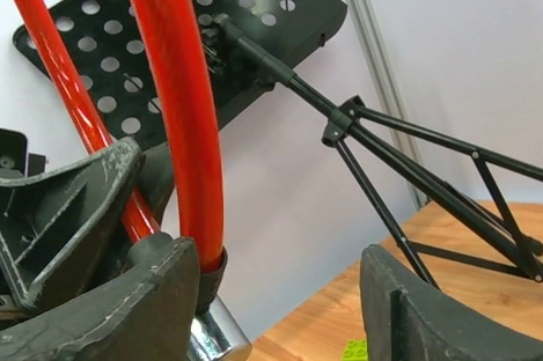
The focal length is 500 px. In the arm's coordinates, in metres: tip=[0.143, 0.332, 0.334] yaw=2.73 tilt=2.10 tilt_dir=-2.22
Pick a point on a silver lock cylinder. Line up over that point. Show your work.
Silver lock cylinder: pixel (218, 351)
Spot straight below the gripper: (277, 249)
Offset right in the image ≈ -0.037 m
Offset up in the image ≈ 0.010 m (measured parallel to the ground, though from here the point appears below the landing spot)
Image right, in the arm's axes = (cos(yaw), sin(yaw)) = (cos(2.73), sin(2.73)) = (-0.916, 0.400)
Image up, in the arm's axes = (-sin(yaw), cos(yaw)) = (-0.400, -0.916)
Move = offset right × image right + offset up × image up = -0.037 × (-0.916, 0.400) + 0.010 × (-0.400, -0.916) = (0.030, -0.024) m
New position = tip + move = (0.143, 0.332) + (0.030, -0.024) = (0.173, 0.308) m
Distance to move = √(0.030² + (-0.024)²) = 0.038 m
Lined up before the move (within 0.02 m)? 0.038 ≥ 0.02, so no
